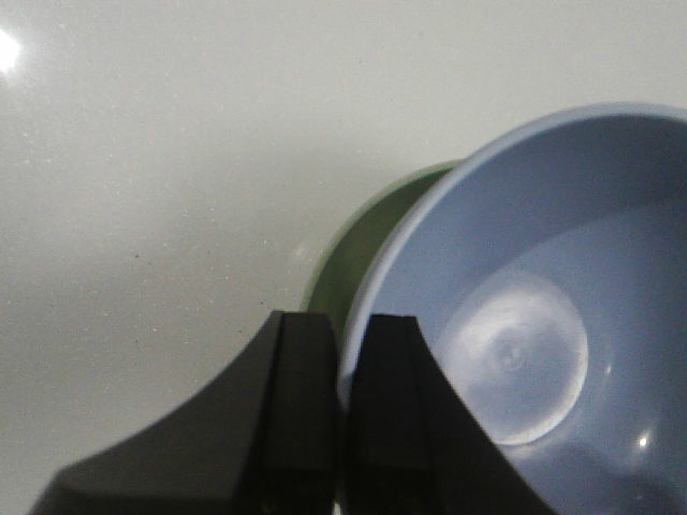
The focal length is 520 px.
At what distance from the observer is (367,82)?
0.762ft

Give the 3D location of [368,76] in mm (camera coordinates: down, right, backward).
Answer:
(-69, 11, -232)

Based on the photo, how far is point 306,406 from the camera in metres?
0.084

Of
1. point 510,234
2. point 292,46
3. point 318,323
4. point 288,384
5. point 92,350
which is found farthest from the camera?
point 292,46

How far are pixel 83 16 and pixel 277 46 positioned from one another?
0.078 meters

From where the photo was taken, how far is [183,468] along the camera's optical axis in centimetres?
6.3

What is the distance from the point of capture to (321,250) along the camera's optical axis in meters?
0.223

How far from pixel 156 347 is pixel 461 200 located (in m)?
0.141

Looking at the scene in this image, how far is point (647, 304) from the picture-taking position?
15.8 cm

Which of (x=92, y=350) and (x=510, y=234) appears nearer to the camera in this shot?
(x=510, y=234)

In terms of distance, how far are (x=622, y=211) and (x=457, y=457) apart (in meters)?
0.105

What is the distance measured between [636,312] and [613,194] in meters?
0.040

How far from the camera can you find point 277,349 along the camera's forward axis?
99 millimetres

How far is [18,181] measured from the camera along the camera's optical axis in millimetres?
206

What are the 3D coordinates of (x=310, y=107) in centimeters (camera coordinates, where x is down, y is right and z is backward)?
(-5.4, -1.5, -22.7)

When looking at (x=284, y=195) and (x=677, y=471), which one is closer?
(x=677, y=471)

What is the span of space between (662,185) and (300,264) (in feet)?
0.437

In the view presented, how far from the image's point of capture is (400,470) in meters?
0.071

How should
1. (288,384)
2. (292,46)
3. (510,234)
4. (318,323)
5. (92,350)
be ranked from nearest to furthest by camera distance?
(288,384) → (318,323) → (510,234) → (92,350) → (292,46)

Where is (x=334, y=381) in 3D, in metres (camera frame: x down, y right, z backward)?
(0.026, -0.002, -0.093)

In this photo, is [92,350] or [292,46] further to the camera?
[292,46]

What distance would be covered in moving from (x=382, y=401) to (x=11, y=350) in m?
0.176

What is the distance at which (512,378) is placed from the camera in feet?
0.528
